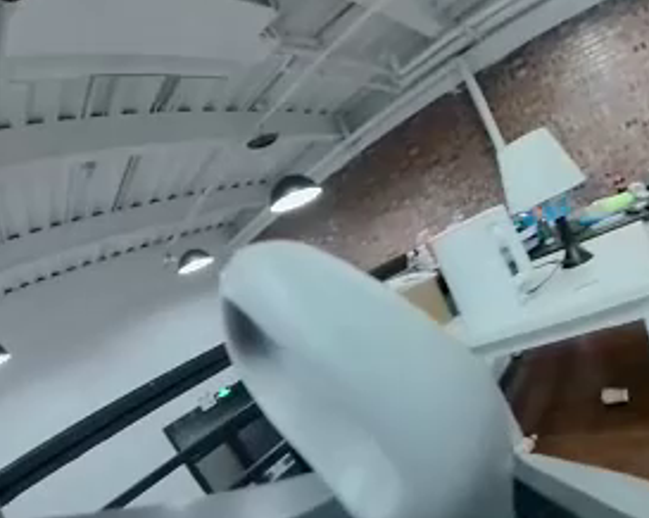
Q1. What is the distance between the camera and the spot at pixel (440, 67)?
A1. 3.37 m

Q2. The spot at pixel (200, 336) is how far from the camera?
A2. 6.54 m

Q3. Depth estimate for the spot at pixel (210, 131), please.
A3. 3.44 m

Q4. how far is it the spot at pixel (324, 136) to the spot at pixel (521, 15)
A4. 2.60 m

